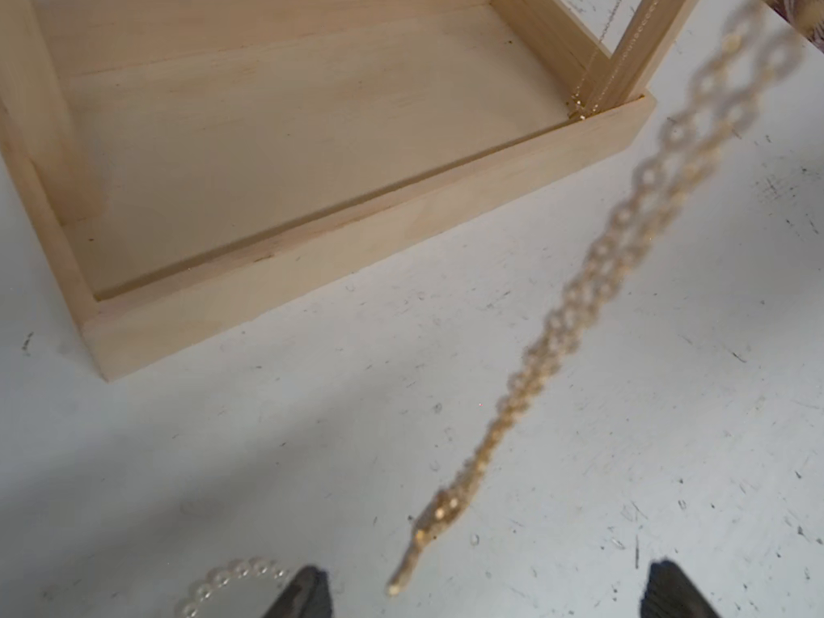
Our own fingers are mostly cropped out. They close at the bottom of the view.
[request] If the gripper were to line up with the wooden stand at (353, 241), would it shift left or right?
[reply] Left
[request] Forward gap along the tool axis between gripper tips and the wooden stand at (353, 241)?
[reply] 0.145 metres
